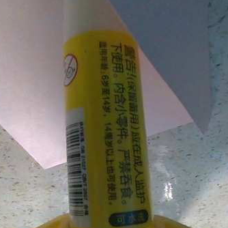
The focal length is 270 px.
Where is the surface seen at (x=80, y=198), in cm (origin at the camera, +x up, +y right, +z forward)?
(-2.4, -0.9, 7.3)

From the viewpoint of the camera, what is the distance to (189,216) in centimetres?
27.6

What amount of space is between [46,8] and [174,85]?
0.235 feet

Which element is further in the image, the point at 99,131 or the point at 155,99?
the point at 155,99

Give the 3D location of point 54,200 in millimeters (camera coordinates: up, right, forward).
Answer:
(-70, -48, 212)

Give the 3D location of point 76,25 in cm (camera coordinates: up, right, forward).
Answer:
(2.6, -1.1, 8.0)

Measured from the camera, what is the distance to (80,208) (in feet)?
0.238

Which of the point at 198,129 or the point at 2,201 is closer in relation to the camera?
the point at 198,129

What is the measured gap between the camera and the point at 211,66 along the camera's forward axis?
13.4 cm

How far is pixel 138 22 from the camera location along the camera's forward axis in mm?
103

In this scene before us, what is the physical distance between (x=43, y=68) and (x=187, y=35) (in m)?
0.065

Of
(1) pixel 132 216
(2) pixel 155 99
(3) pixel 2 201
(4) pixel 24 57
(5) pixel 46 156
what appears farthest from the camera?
(3) pixel 2 201

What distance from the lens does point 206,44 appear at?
0.124m

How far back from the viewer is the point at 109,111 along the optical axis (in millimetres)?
74

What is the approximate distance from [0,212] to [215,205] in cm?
20.3

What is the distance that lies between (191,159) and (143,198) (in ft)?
0.428

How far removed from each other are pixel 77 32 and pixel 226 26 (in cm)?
7.3

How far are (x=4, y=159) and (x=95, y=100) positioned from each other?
0.115m

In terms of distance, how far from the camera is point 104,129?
0.073m

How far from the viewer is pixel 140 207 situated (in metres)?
0.072

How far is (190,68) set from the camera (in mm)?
133

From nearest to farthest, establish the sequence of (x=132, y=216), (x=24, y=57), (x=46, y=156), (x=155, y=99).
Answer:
1. (x=132, y=216)
2. (x=24, y=57)
3. (x=155, y=99)
4. (x=46, y=156)

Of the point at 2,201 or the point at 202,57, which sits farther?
the point at 2,201
